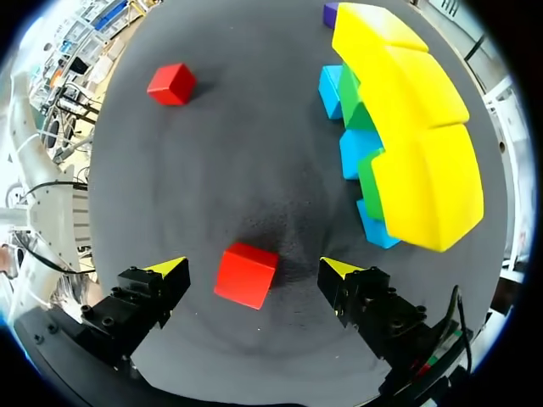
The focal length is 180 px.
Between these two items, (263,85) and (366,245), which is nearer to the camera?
(366,245)

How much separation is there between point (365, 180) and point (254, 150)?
78 millimetres

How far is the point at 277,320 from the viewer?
4.48 inches

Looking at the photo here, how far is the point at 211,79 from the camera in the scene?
5.38 inches

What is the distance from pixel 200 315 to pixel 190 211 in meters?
0.091

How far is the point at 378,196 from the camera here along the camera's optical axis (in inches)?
2.41

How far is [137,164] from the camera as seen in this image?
14.5 cm

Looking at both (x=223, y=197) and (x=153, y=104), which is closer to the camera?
(x=223, y=197)

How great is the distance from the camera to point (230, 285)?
91 millimetres

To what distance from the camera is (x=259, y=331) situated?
0.115m

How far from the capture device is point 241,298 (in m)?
0.090

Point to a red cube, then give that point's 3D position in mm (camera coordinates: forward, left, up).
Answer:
[247, 275], at (90, 7, -42)

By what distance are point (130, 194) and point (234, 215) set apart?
0.113 m

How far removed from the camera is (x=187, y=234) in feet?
0.426

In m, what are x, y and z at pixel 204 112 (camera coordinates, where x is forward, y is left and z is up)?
(0.135, 0.046, 0.072)

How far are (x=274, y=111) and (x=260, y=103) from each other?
13 millimetres

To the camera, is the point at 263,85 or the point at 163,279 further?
the point at 263,85

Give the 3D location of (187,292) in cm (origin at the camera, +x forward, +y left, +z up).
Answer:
(12.8, 6.2, -8.1)
